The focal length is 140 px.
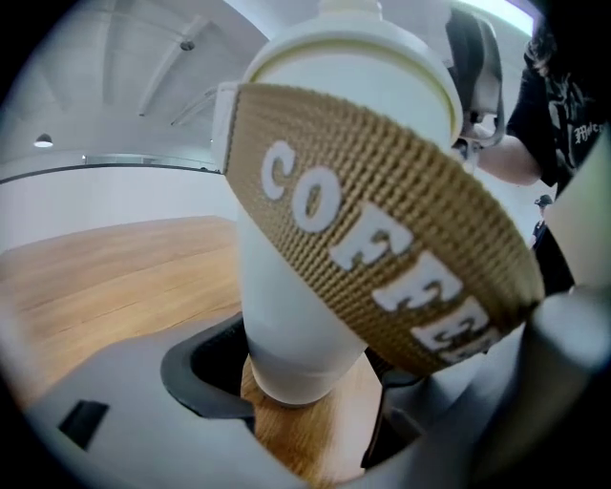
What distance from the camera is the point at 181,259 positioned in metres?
0.237

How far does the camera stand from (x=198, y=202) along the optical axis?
2.094 ft

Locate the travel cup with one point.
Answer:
[287,316]

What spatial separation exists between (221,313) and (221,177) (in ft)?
2.708

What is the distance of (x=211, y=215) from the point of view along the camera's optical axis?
73.3 cm

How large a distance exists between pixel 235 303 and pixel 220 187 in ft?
2.597

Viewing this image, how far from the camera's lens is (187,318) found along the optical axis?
0.125 m

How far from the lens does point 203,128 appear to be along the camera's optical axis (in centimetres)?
363.0

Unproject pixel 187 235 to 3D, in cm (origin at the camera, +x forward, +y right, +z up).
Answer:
(36.6, -35.7, 2.4)

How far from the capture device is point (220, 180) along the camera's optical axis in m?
0.710

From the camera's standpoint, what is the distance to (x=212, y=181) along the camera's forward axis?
67.1 centimetres

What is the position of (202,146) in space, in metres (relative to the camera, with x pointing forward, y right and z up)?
(3.924, -3.658, 3.454)

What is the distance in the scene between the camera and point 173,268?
0.659 ft
